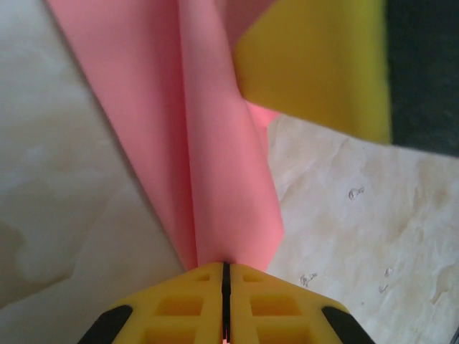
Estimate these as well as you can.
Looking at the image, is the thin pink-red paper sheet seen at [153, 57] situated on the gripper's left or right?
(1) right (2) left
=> (2) left
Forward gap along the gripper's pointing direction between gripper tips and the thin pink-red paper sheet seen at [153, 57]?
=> 19 millimeters.
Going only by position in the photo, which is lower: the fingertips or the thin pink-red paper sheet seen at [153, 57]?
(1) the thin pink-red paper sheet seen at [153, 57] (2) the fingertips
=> (2) the fingertips
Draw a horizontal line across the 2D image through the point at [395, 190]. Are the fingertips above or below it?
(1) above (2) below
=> (2) below
